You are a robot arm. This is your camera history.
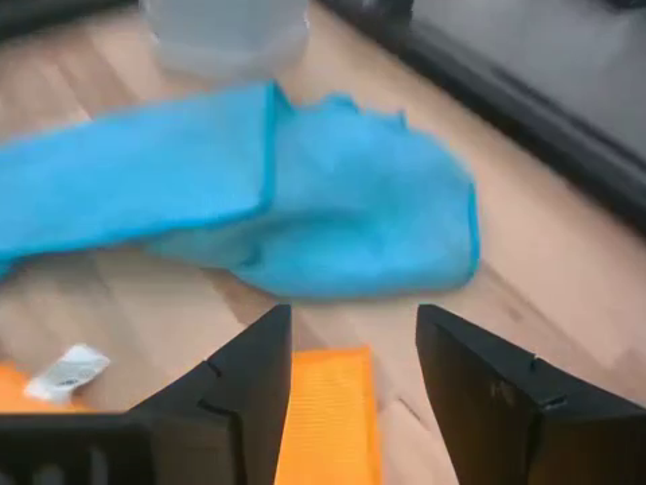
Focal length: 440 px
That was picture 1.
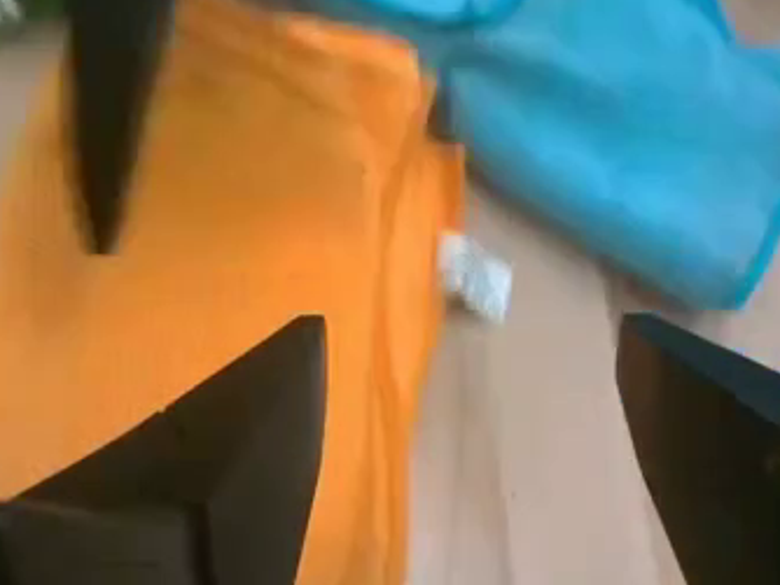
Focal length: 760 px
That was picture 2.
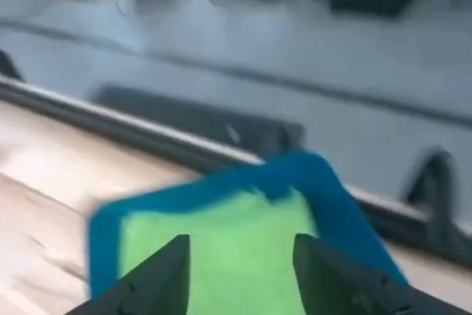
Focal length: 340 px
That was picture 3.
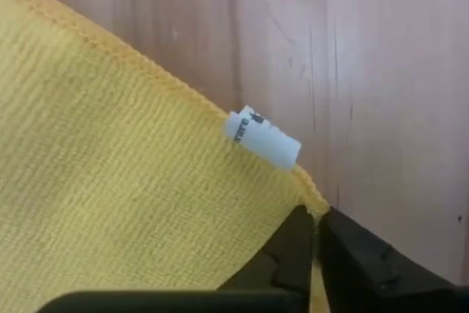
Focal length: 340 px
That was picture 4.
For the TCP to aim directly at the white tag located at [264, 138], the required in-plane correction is 0.02 metres left and 0.03 metres up.
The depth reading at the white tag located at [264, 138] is 0.10 metres.
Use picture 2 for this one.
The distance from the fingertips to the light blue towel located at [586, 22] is 0.20 metres.
